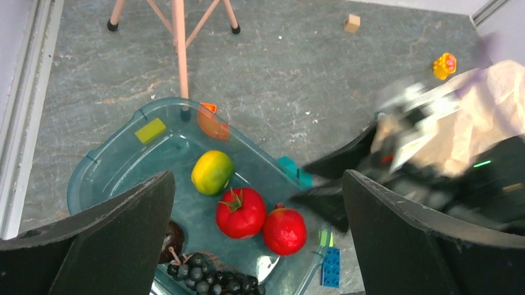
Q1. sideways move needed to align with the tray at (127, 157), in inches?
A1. left by 9.1 in

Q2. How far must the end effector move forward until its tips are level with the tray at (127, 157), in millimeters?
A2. ~219 mm

